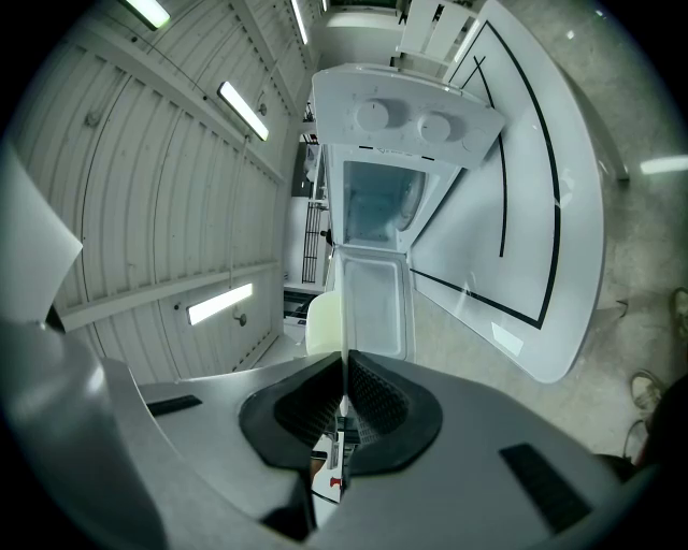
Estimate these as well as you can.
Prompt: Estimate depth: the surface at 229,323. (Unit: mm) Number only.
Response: 2213

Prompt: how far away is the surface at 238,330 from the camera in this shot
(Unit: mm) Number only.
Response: 2448

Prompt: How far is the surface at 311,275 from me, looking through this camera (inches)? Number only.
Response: 263.7

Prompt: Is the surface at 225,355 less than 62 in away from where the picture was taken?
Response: nope

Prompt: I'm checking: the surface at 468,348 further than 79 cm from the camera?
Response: yep

